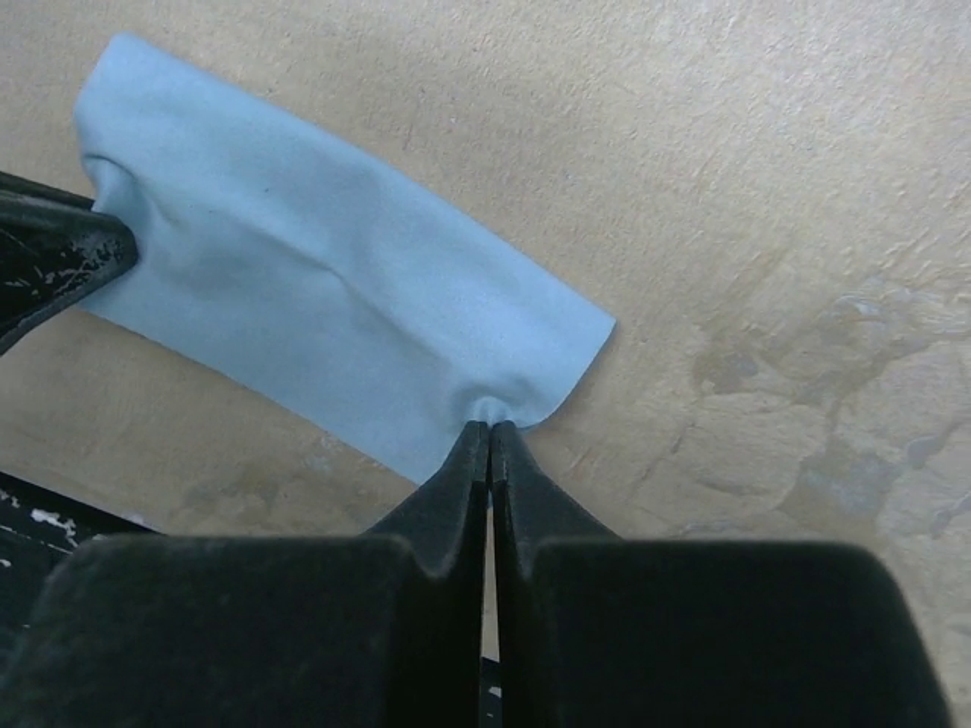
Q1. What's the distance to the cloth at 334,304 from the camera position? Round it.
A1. About 15 centimetres

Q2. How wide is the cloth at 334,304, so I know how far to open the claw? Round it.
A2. About 7 centimetres

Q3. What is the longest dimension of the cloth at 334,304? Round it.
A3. About 13 centimetres

